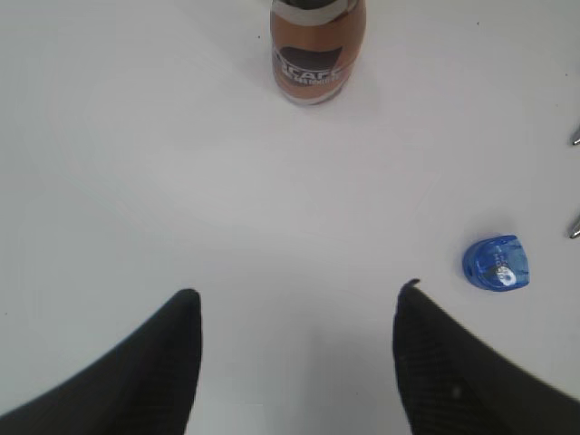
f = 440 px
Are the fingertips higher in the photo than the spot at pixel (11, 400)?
Yes.
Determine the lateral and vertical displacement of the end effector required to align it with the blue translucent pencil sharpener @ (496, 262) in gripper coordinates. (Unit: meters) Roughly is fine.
0.14 m right / 0.07 m down.
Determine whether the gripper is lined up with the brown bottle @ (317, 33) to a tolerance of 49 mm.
No.
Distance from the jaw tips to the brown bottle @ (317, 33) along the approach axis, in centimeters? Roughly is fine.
15 cm.
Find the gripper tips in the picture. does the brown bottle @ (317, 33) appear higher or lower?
Higher.
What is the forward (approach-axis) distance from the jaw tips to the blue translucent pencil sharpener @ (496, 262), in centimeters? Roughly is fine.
17 cm.
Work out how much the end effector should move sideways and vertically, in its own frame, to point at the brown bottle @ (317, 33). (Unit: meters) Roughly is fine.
0.01 m right / 0.07 m up.
